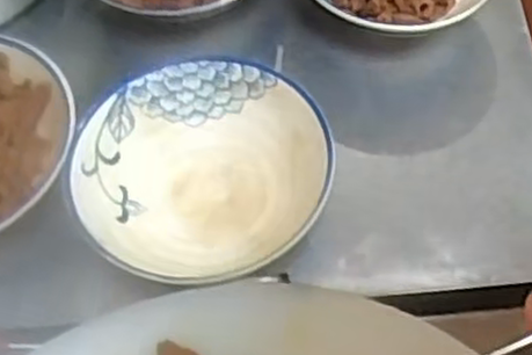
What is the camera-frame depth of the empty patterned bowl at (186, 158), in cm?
57.1
